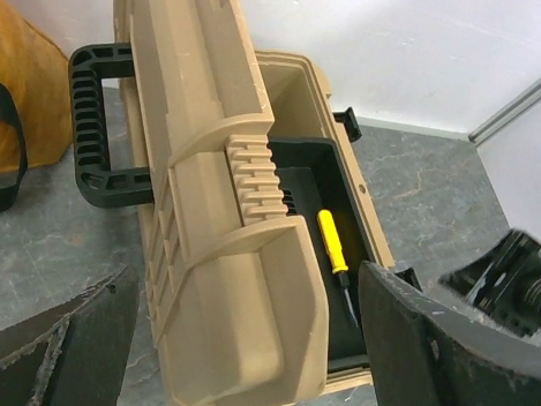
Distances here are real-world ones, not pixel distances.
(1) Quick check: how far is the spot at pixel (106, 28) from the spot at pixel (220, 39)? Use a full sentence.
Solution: The real-world distance between the spot at pixel (106, 28) and the spot at pixel (220, 39) is approximately 49.5 cm.
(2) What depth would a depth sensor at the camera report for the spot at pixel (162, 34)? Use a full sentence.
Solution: The spot at pixel (162, 34) sits 26.3 cm from the camera.
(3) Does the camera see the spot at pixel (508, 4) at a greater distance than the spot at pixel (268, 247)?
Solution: Yes
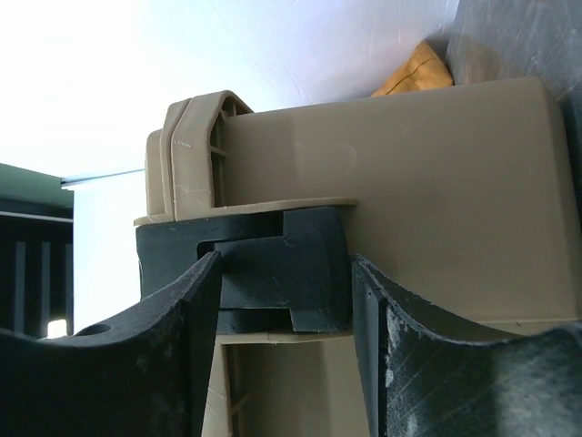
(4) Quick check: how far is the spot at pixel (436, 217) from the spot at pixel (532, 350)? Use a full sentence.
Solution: The real-world distance between the spot at pixel (436, 217) and the spot at pixel (532, 350) is approximately 11.5 cm.
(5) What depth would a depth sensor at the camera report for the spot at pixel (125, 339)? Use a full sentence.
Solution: The spot at pixel (125, 339) sits 6.6 cm from the camera.
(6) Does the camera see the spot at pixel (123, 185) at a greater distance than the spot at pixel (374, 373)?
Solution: Yes
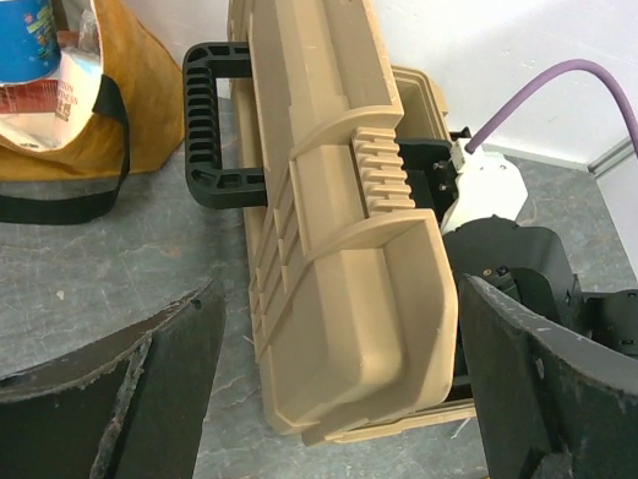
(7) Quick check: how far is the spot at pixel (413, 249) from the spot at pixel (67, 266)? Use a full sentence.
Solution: The real-world distance between the spot at pixel (413, 249) and the spot at pixel (67, 266) is approximately 47.9 cm.
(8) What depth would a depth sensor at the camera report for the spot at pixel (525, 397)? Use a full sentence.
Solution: The spot at pixel (525, 397) sits 9.2 cm from the camera.
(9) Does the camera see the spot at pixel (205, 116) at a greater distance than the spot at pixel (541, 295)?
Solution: Yes
